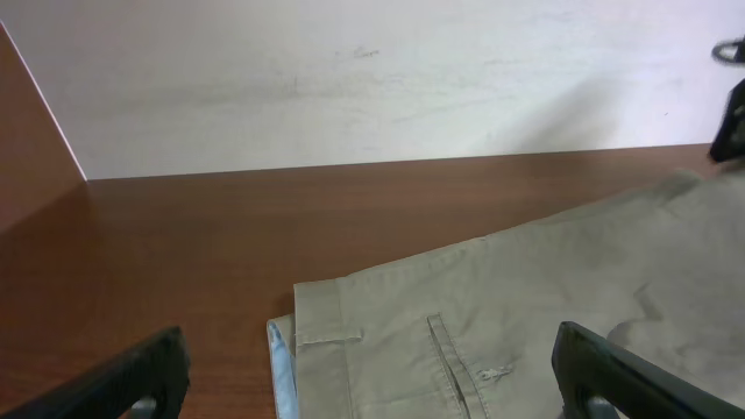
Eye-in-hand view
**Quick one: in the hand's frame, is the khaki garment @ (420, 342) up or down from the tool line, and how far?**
6.3 in down

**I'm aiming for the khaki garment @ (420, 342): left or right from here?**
right

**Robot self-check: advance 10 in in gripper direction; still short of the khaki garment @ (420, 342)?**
no

